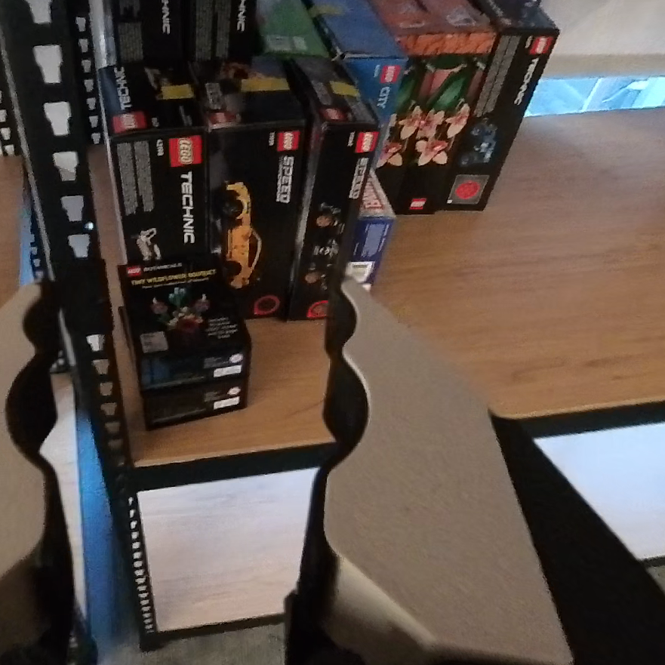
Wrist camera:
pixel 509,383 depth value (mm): 757
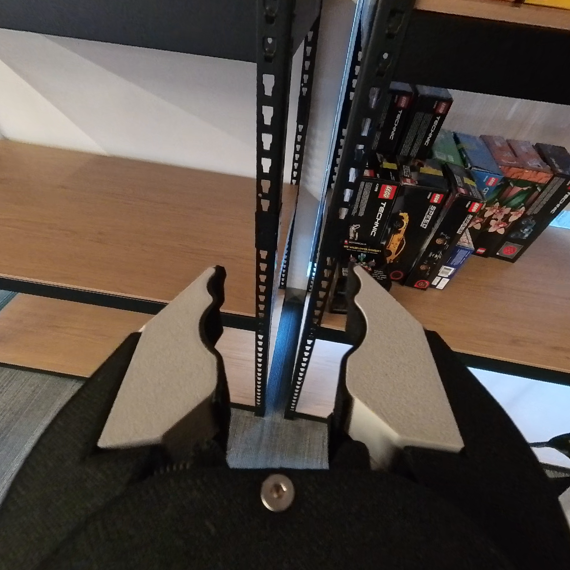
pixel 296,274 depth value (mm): 1406
